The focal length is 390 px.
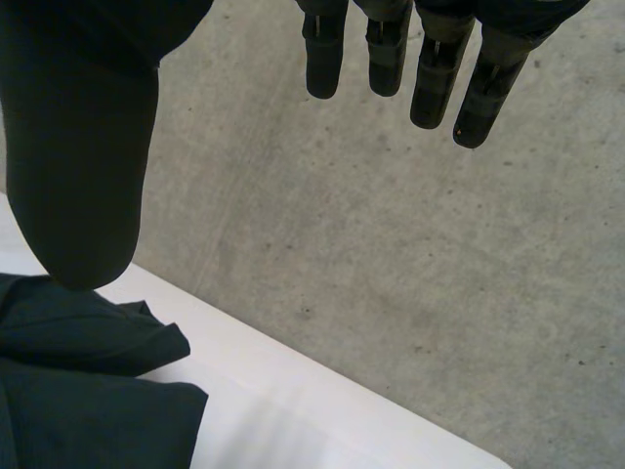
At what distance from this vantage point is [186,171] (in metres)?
0.71

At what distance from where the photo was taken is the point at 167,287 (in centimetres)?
71.3

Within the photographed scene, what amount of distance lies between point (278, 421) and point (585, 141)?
2.005 ft

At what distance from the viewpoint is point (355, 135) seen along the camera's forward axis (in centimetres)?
63.8

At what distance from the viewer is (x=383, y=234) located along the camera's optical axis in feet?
2.12

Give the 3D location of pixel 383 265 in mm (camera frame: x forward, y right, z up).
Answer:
(650, 125, -57)

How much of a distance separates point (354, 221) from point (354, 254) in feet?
0.19

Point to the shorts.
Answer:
[78, 381]

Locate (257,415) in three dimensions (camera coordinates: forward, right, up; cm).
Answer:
(54.5, -7.4, -26.3)

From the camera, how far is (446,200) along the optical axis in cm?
61.8

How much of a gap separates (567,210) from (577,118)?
13.7cm

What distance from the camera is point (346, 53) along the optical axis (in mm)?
625

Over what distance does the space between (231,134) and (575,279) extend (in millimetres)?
610

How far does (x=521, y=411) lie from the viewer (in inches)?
24.87

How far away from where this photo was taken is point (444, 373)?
65.0 cm
